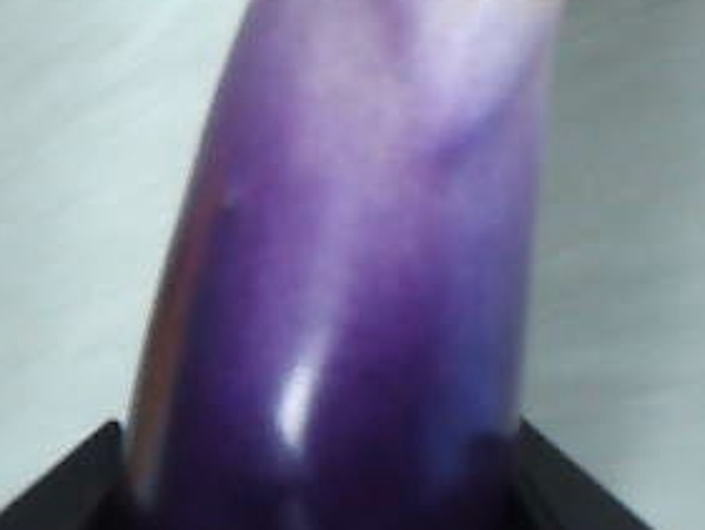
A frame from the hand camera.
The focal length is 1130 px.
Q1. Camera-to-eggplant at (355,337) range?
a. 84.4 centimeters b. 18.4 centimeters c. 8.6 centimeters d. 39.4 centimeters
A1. c. 8.6 centimeters

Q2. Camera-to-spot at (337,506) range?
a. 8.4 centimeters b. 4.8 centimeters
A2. a. 8.4 centimeters

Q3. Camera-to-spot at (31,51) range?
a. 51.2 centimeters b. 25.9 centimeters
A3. b. 25.9 centimeters

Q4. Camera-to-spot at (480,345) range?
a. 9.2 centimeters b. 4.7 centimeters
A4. a. 9.2 centimeters

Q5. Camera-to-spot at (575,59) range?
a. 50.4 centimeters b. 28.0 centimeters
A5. b. 28.0 centimeters

